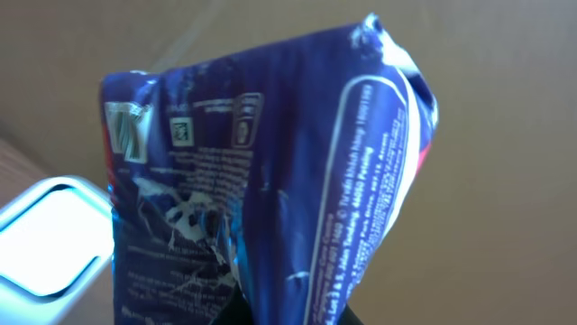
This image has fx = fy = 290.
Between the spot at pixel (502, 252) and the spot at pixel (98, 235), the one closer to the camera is the spot at pixel (98, 235).
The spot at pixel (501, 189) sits 0.29 m from the camera.
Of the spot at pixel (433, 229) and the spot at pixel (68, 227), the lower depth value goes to the spot at pixel (68, 227).
